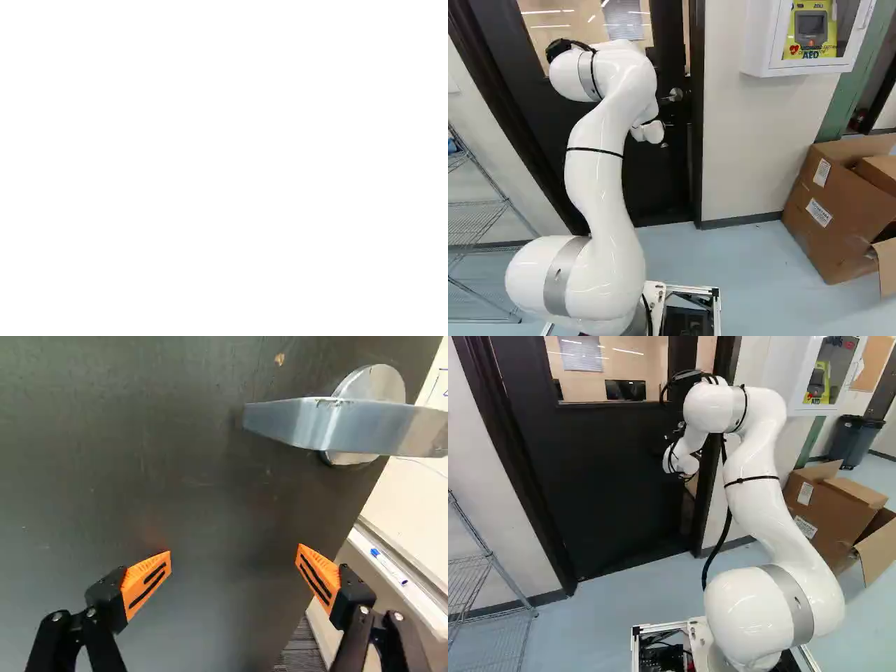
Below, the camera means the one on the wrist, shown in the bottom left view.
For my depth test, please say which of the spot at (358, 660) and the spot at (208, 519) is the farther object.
spot at (208, 519)
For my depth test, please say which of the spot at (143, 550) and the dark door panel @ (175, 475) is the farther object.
spot at (143, 550)
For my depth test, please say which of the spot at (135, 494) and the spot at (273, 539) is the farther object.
spot at (273, 539)
